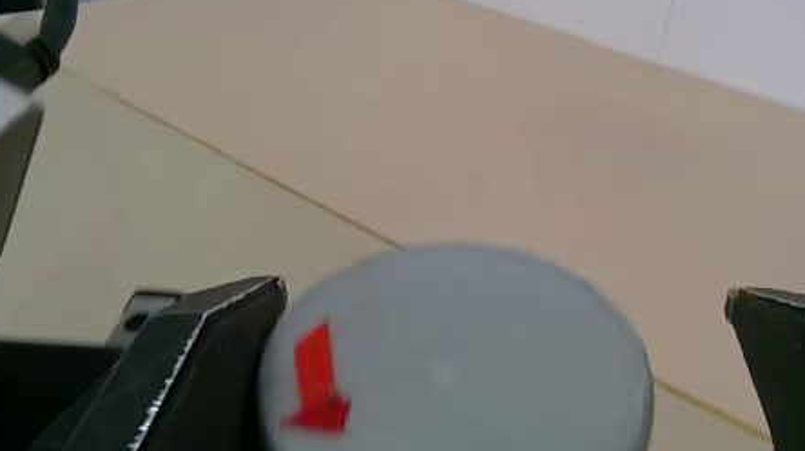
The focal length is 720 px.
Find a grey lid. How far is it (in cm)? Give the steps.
Location: (494, 381)
Opposite edges: (260, 398), (651, 398)
Size in pixels = 651 − 260 = 391 px
Real size ≈ 4.2 cm
Distance from the camera = focal length × real size ÷ size in pixels = 720 × 4.2 ÷ 391 = 7.7 cm
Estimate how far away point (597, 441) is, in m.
0.070
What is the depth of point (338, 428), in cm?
7.1
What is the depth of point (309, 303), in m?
0.085
